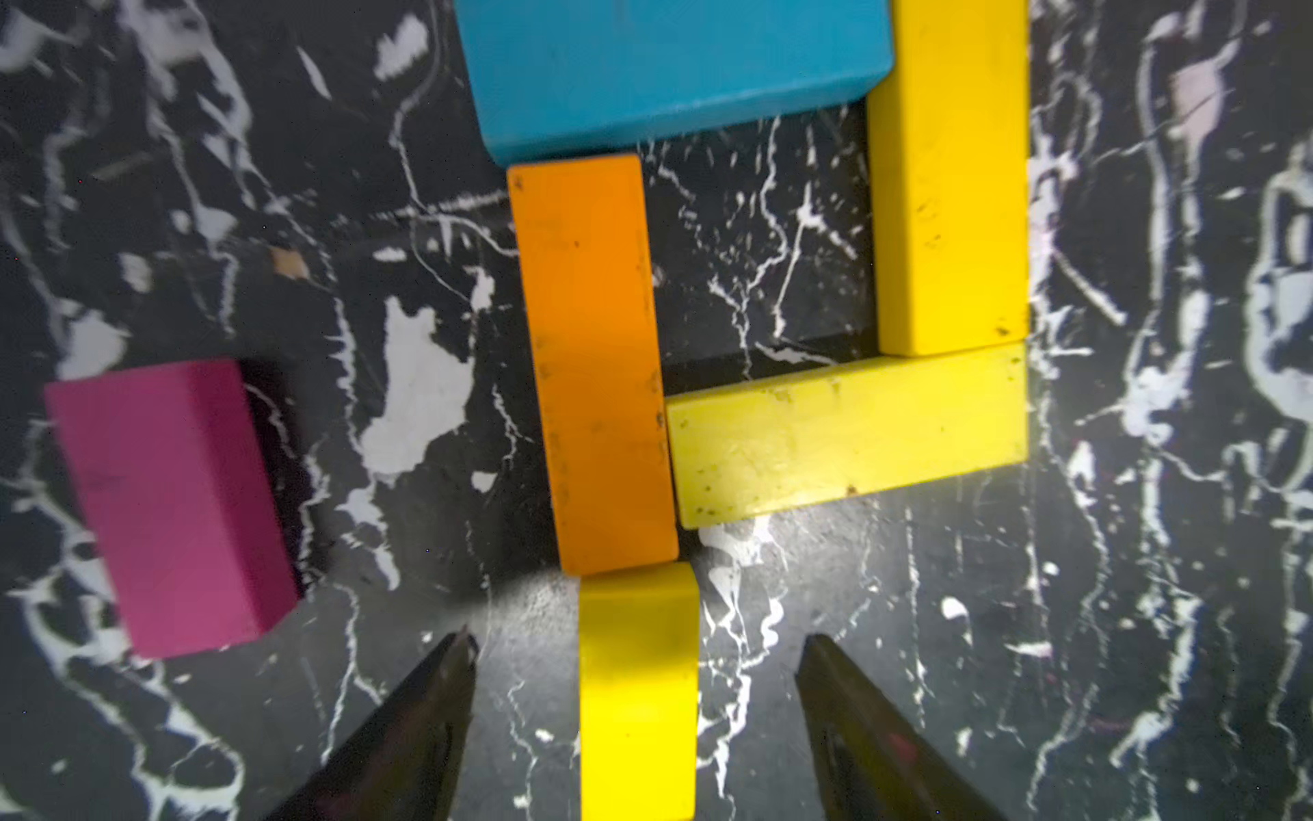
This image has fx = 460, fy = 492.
Do you know how wide the orange block at (576,203) is?
Answer:
approx. 28 mm
For a two-finger grasp, how wide is the yellow base bar at (795,440)?
Answer:
approx. 30 mm
Roughly how far is the orange block at (576,203) from the yellow base bar at (795,440) in the actual scene?
Answer:
approx. 70 mm
Looking at this photo, what's the depth of the orange block at (576,203)?
Answer:
approx. 97 mm
